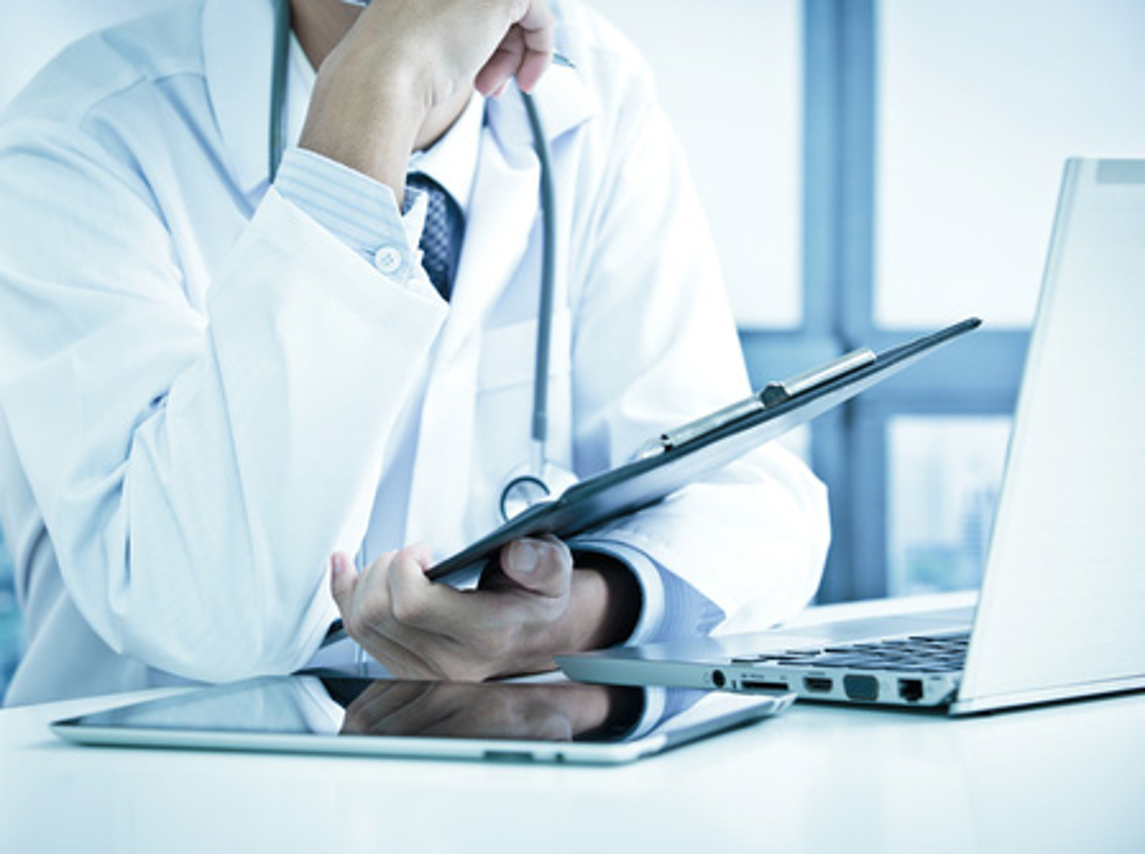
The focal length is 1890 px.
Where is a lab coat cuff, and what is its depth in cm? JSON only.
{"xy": [660, 597], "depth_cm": 101.3}
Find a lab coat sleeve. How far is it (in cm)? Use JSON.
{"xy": [681, 382], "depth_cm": 122.4}
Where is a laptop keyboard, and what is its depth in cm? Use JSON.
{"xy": [877, 655], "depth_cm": 80.3}
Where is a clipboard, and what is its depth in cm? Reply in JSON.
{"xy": [699, 451], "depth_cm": 81.5}
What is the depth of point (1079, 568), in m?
0.718
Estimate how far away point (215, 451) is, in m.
0.976
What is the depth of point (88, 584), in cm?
103.1
